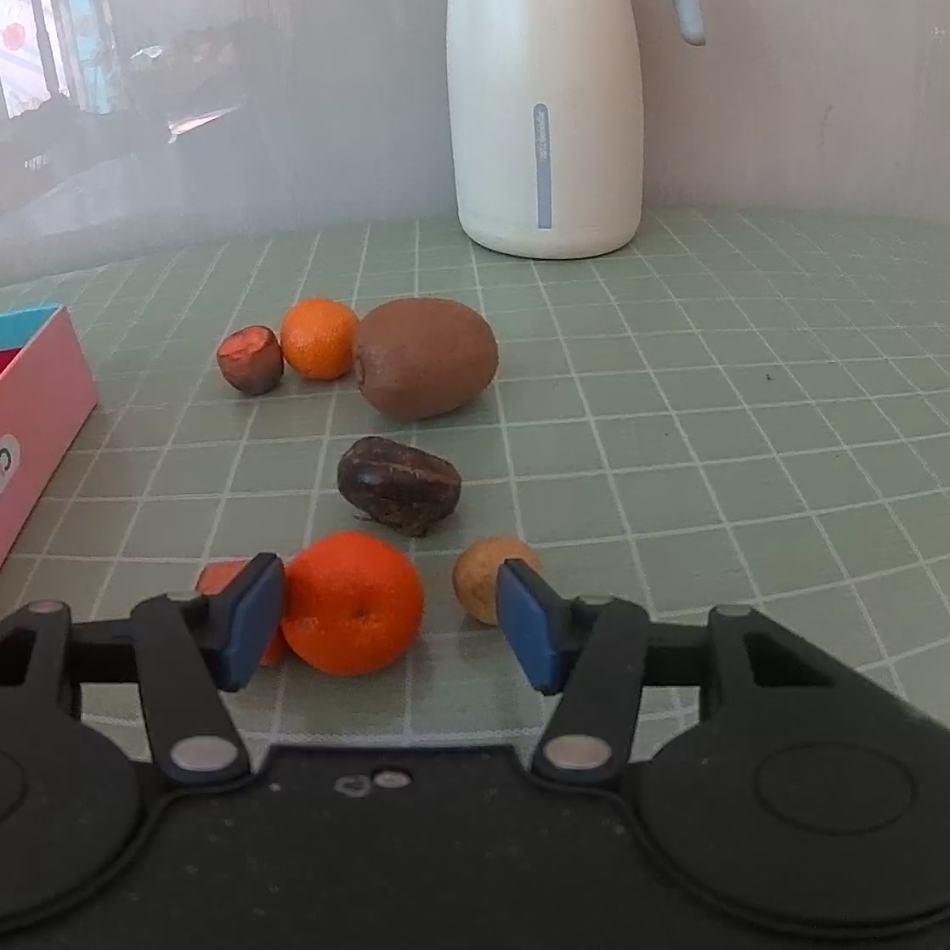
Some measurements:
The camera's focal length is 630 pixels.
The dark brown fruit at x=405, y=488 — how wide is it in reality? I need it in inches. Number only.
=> 1.1
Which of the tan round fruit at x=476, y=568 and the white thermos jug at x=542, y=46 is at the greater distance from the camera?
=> white thermos jug
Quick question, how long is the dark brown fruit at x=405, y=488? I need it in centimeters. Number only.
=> 4.0
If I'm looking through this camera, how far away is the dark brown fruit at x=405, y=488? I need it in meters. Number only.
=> 0.194
